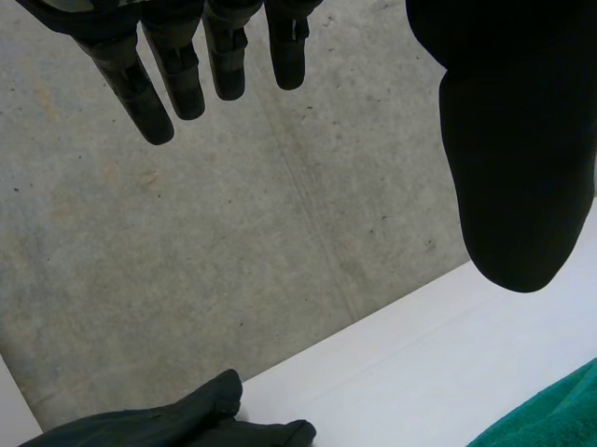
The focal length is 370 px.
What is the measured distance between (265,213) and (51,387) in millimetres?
465

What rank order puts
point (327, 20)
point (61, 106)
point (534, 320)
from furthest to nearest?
point (327, 20), point (61, 106), point (534, 320)

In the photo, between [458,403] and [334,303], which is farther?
[334,303]

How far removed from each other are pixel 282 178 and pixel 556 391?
1.676 ft

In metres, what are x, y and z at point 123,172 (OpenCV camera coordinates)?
(-0.303, -0.093, 0.628)

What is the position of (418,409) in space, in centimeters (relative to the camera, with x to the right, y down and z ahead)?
(13.6, 21.0, 41.7)

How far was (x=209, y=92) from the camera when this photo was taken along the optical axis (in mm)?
658

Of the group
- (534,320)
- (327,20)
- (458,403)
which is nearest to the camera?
(458,403)

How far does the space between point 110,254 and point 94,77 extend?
0.992 ft

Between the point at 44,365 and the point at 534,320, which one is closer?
the point at 534,320

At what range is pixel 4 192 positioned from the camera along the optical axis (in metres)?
0.588

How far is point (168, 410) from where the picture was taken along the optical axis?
1.581 feet

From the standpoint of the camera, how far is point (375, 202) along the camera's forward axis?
74.2 cm

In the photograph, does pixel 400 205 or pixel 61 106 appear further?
pixel 400 205

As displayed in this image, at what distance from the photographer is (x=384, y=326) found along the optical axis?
2.157ft

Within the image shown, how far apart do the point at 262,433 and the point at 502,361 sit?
294 mm

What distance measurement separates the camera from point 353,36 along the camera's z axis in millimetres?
726

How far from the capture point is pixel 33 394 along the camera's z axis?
601 millimetres

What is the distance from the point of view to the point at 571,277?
55.5cm

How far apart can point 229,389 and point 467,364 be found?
1.007 ft

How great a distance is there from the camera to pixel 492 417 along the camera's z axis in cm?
36.4

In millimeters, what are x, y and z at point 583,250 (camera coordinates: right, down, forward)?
(488, 42, 623)

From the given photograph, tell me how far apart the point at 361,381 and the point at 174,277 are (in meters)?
0.360
